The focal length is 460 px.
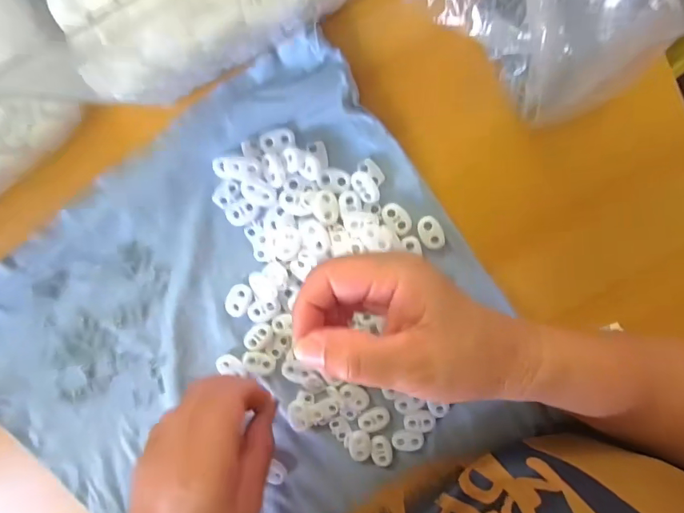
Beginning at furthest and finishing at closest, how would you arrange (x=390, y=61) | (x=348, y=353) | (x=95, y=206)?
(x=95, y=206), (x=390, y=61), (x=348, y=353)

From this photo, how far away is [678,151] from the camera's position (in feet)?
0.919

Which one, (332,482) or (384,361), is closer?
(384,361)

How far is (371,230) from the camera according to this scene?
292 millimetres

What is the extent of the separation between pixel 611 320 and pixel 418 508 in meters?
0.180

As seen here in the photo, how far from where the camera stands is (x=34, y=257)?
320 millimetres

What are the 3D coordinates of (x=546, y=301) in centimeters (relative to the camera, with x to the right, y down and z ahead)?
(14.1, 3.1, 30.4)

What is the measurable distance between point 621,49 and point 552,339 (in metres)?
0.158

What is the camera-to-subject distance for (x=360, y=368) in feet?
0.645

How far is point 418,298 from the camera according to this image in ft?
0.679

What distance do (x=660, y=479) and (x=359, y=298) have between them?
195mm

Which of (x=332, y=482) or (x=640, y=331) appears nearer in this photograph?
(x=640, y=331)

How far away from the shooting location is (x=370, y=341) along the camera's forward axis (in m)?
0.200

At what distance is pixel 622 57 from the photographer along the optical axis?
0.232m

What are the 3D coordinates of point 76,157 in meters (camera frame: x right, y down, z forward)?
(-0.173, -0.065, 0.320)

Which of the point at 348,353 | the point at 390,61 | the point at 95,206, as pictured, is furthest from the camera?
the point at 95,206

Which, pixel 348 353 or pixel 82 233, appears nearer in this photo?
pixel 348 353

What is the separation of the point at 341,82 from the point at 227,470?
23.0 centimetres

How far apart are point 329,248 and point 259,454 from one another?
0.131 metres

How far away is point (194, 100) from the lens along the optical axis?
30.0 centimetres

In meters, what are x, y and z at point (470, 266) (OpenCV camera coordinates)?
(0.086, 0.007, 0.301)

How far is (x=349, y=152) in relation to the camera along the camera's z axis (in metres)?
0.297

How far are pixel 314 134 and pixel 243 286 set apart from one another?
0.359 feet
